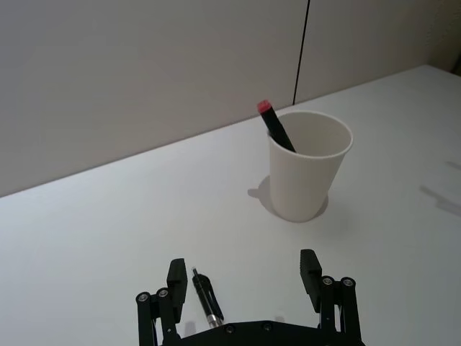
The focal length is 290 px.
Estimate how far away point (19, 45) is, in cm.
28.9
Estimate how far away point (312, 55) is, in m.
0.501
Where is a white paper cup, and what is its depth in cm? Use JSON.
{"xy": [303, 174], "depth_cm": 27.6}
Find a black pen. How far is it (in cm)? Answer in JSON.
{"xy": [202, 284], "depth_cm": 27.5}
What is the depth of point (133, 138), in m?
0.417
